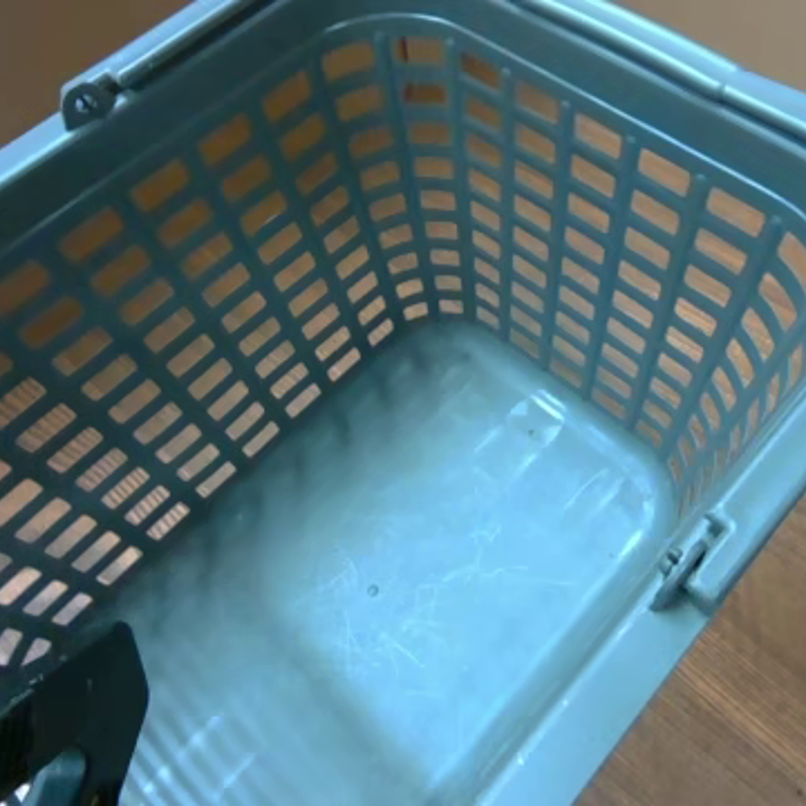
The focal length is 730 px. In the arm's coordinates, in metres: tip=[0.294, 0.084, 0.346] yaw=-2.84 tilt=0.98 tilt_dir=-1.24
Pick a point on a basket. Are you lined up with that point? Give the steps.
Basket: pixel (354, 377)
Spot straight below the gripper: (521, 730)
Error right in the image ≈ -0.119 m
Error up in the image ≈ 0.243 m
Image right, in the arm's axes = (cos(yaw), sin(yaw)) = (cos(-2.84), sin(-2.84)) = (-0.955, -0.297)
Image up, in the arm's axes = (-sin(yaw), cos(yaw)) = (0.297, -0.955)
Move = error right × image right + error up × image up = -0.119 × (-0.955, -0.297) + 0.243 × (0.297, -0.955) = (0.186, -0.197) m
Target = tip + move = (0.294, 0.084) + (0.186, -0.197) = (0.480, -0.113) m
Length of the move = √(0.186² + (-0.197)²) = 0.271 m
Lined up (within 0.02 m)? 0.271 ≥ 0.02, so no
